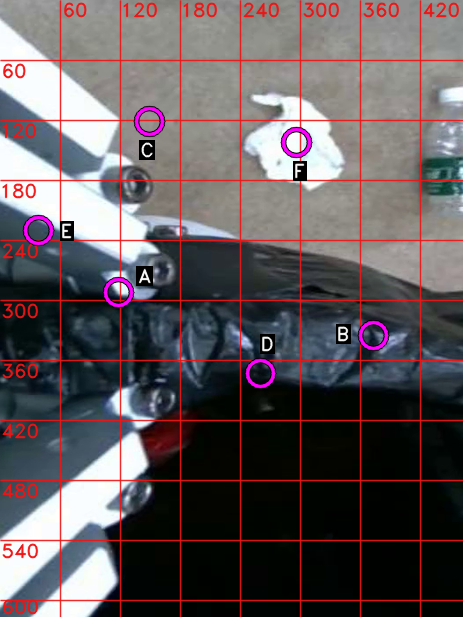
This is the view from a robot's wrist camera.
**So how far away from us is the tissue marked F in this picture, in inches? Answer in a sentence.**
The z-distance from the camera to the tissue marked F is 20.1 inches.

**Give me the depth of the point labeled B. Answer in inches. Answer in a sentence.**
Along the camera's viewing axis, the point labeled B is 4.4 inches out.

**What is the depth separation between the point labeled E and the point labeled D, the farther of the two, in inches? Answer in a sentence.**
The front-to-back separation from the point labeled E back to the point labeled D is 1.3 inches.

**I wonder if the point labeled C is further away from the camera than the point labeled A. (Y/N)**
Y

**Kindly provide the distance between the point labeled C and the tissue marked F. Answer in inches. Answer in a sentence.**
The distance separating the point labeled C and the tissue marked F is roughly 5.4 inches.

